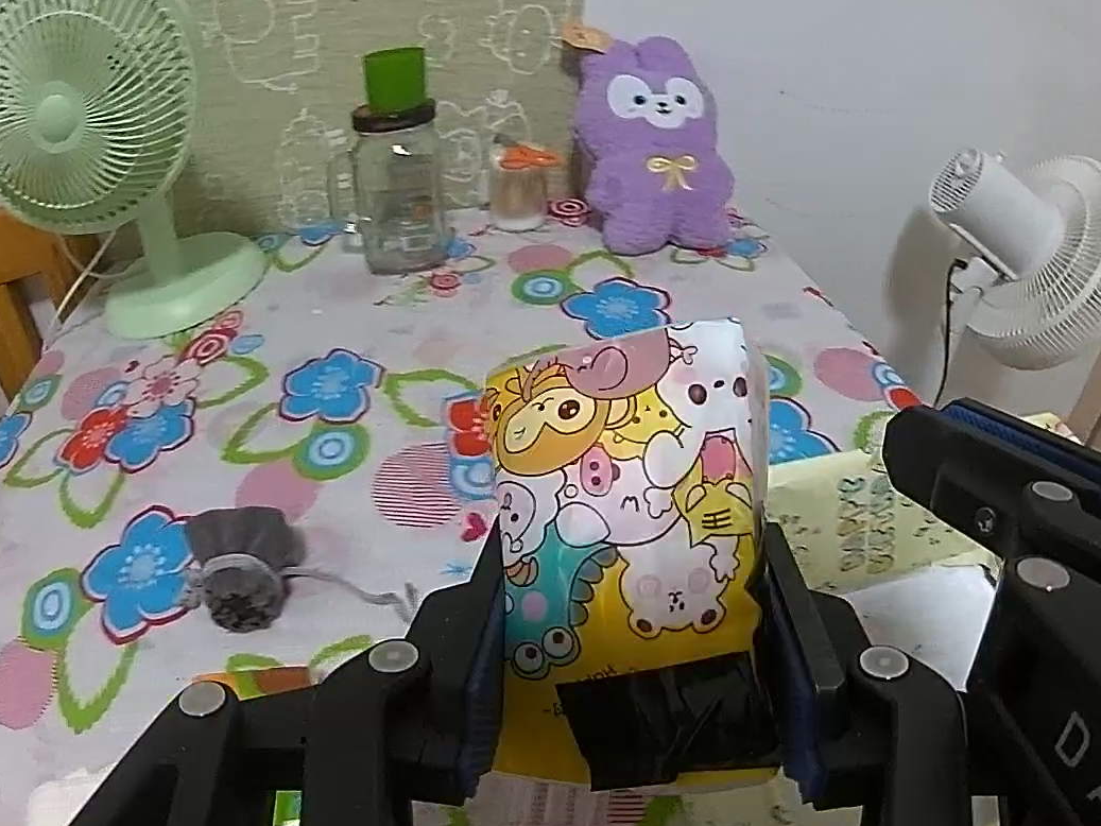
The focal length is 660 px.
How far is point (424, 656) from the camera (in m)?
0.074
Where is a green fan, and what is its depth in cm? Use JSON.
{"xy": [103, 124], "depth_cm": 31.1}
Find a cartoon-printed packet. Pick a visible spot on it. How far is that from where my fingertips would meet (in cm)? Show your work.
Where the fingertips would meet: pixel (631, 537), depth ~ 13.1 cm
Cartoon-printed packet: pixel (628, 450), depth ~ 9.8 cm
Forward = object depth - fingertip depth = 9.8 - 13.1 = -3.3 cm
Right of the fingertips ~ 0.0 cm
Down from the fingertips ~ -2.2 cm
Distance = sqrt(forward**2 + right**2 + down**2) = sqrt((-3.3)**2 + 0.0**2 + (-2.2)**2) = 4.0 cm
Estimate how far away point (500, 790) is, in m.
0.210
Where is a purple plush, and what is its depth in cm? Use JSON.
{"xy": [646, 120], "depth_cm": 55.0}
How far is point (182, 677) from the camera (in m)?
0.224
